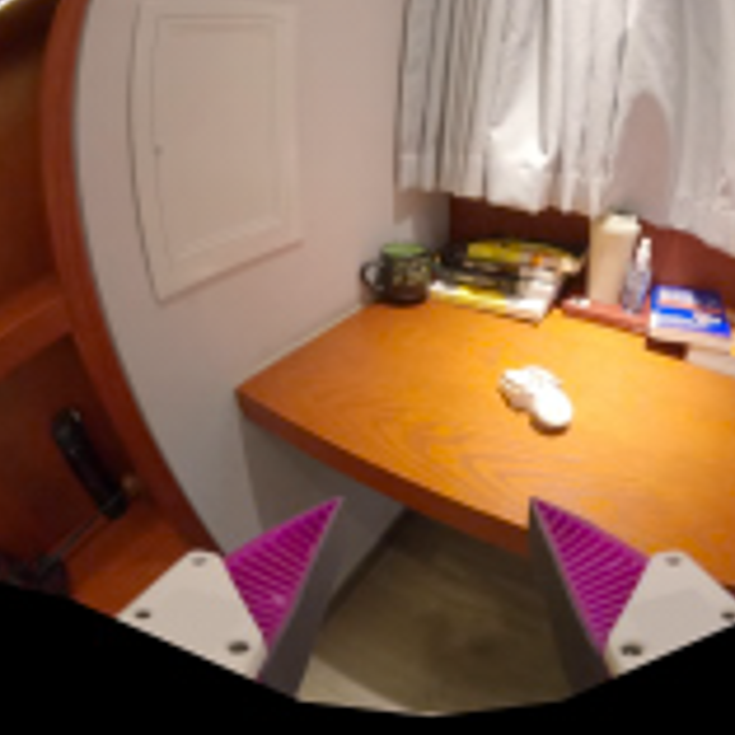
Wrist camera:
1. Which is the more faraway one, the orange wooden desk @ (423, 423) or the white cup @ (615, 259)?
white cup
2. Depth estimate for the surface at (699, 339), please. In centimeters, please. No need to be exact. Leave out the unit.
47
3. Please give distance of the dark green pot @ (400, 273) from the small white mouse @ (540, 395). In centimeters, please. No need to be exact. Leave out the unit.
34
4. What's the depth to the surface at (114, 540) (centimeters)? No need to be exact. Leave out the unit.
59
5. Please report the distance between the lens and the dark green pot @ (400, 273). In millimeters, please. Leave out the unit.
684
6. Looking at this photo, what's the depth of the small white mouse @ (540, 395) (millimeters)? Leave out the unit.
436
